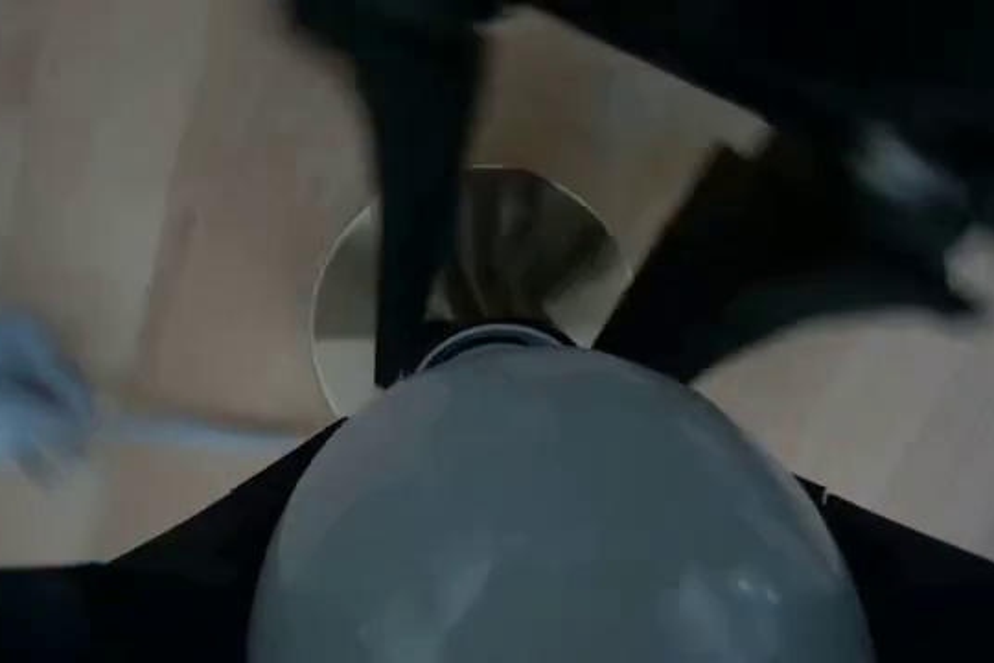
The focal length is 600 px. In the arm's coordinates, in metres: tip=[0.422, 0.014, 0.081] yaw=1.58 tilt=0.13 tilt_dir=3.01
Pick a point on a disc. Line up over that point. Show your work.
Disc: pixel (462, 277)
Where the gripper would land: (478, 333)
Gap right in the picture ≈ -0.005 m
Gap up in the picture ≈ 0.018 m
Picture right, in the arm's axes = (cos(yaw), sin(yaw)) = (cos(1.58), sin(1.58)) = (-0.009, 1.000)
Picture up, in the arm's axes = (-sin(yaw), cos(yaw)) = (-1.000, -0.009)
Move = gap right × picture right + gap up × picture up = -0.005 × (-0.009, 1.000) + 0.018 × (-1.000, -0.009) = (-0.018, -0.005) m
Target = tip + move = (0.422, 0.014) + (-0.018, -0.005) = (0.404, 0.009) m
Length of the move = √((-0.018)² + (-0.005)²) = 0.019 m
Lined up to begin with (within 0.02 m)? 0.019 < 0.02, so yes
